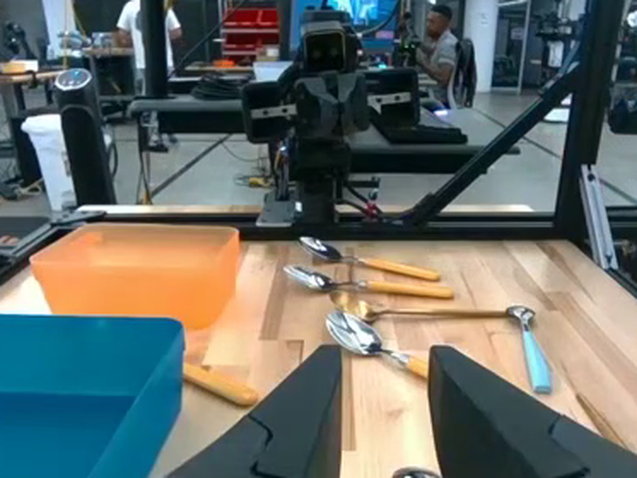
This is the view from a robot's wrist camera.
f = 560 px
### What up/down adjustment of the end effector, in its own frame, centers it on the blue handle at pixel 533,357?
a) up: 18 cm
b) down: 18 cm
b)

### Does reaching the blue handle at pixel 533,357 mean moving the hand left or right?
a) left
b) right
b)

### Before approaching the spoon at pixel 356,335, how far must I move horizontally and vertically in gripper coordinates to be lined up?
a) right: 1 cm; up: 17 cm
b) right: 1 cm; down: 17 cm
b)

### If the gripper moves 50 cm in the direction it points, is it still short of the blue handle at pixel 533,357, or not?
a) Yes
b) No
b)

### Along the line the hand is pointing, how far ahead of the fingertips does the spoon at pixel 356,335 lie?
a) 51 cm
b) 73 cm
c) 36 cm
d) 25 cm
c)

